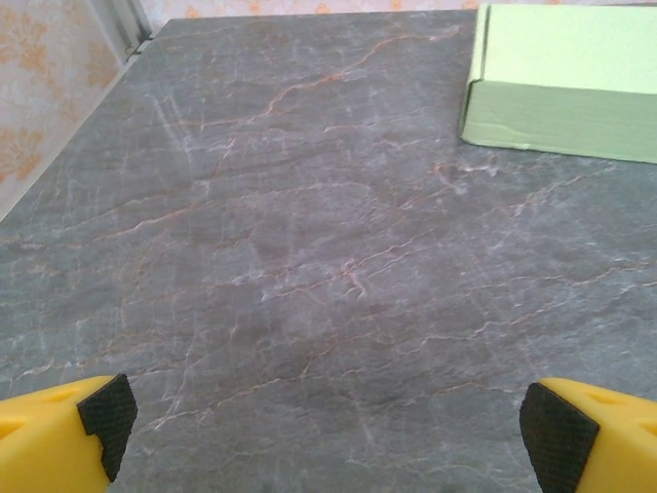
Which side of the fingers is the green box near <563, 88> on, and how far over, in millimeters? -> Right: 124 millimetres
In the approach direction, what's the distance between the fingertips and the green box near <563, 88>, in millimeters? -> 162 millimetres
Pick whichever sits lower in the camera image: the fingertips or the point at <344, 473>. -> The point at <344, 473>
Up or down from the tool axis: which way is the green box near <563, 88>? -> Up
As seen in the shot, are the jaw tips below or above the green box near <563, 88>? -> Below
